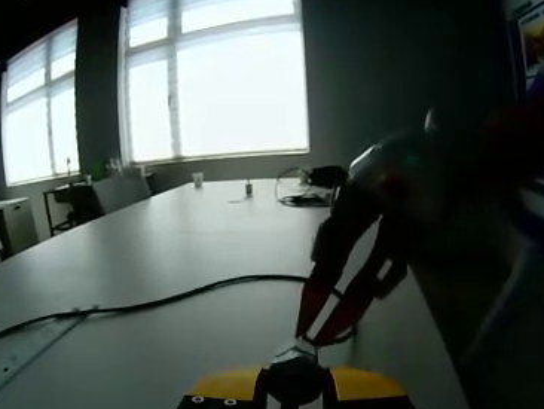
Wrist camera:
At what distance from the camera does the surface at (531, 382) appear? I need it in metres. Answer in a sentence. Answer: The surface at (531, 382) lies at roughly 0.181 metres from the camera.
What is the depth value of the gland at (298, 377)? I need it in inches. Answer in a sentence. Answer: Relative to the camera, the gland at (298, 377) sits at a depth of 4.0 inches.
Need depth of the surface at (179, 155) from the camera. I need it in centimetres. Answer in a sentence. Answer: From the viewpoint of this photo, the surface at (179, 155) is 277.6 centimetres away.
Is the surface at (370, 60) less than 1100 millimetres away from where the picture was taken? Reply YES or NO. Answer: NO.
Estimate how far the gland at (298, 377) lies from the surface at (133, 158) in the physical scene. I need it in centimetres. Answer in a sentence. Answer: The distance separating the surface at (133, 158) and the gland at (298, 377) is roughly 319.4 centimetres.
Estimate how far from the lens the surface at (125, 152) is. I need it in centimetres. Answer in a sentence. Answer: Seen from the camera, the surface at (125, 152) lies at a depth of 288.3 centimetres.
